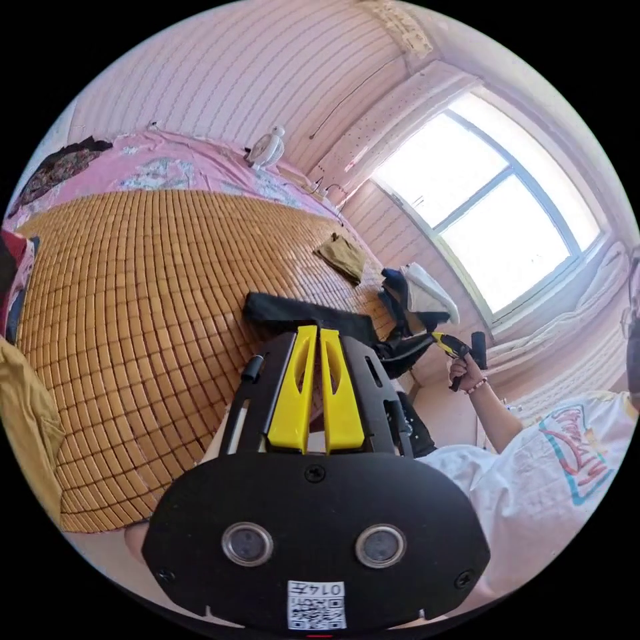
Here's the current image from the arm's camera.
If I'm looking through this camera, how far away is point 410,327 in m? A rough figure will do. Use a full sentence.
The depth of point 410,327 is 0.8 m.

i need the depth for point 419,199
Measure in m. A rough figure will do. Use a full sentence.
The range from the camera to point 419,199 is 1.4 m.

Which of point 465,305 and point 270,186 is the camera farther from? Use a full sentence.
Ranking point 465,305 and point 270,186 by depth, the farther comes out as point 465,305.

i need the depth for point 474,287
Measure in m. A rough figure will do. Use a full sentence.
The estimated depth of point 474,287 from the camera is 1.4 m.

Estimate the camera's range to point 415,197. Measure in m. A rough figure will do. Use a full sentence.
Looking through the camera, point 415,197 is about 1.4 m away.

